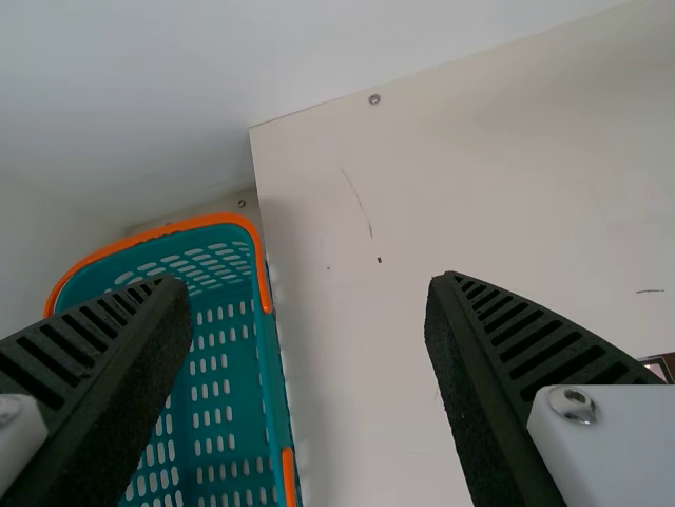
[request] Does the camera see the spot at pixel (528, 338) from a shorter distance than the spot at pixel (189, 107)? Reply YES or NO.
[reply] YES
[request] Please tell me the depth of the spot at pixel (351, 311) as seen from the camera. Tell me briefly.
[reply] 17.3 in, roughly.
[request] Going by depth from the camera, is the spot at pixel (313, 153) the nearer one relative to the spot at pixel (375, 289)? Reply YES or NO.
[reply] NO
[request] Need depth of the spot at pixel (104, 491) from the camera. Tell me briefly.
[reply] The camera is 2.9 in from the spot at pixel (104, 491).
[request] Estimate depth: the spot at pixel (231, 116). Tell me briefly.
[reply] 20.7 in from the camera.
